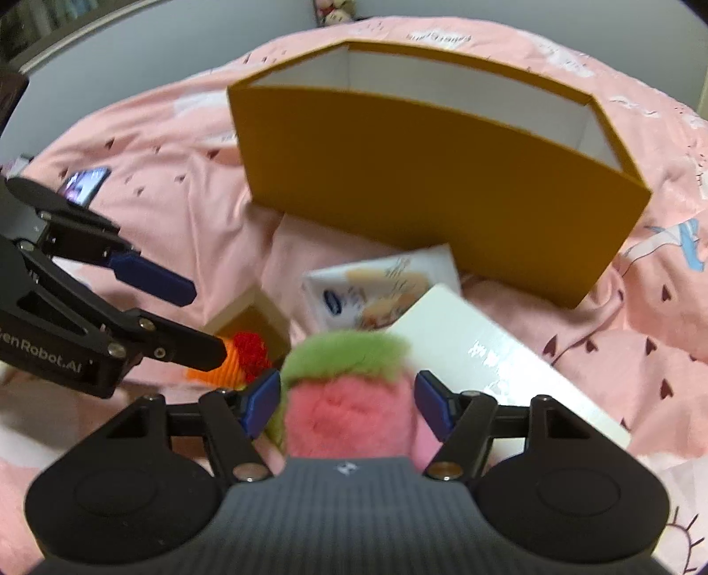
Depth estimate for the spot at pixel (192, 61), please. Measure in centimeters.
117.3 centimeters.
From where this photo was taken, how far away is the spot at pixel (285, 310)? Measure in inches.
10.5 inches.
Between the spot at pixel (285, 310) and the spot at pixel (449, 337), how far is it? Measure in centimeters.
13.7 centimeters.
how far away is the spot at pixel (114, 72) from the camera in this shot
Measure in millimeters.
877 millimeters.
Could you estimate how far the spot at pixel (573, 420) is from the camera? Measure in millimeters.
67 millimeters.
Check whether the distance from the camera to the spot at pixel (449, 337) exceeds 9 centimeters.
Yes.
